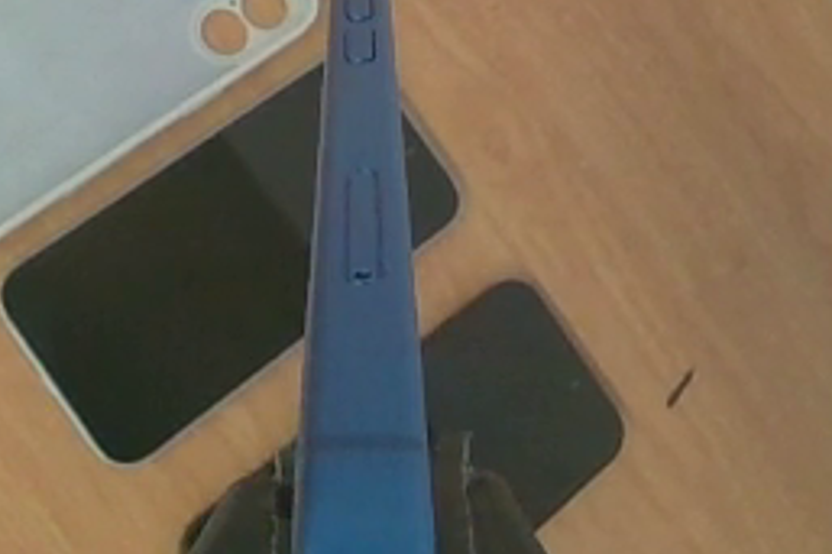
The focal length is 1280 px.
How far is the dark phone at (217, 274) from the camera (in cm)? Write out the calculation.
Physical size ≈ 6.8 cm
Edge pixels: (150, 178), (276, 359)
Size in the image = √((276 − 150)² + (359 − 178)²) = 221 px
Distance = focal length × physical size ÷ size in the image = 1280 × 6.8 ÷ 221 = 39.4 cm
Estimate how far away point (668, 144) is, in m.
0.479
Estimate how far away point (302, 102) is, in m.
0.422
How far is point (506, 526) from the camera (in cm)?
7.9
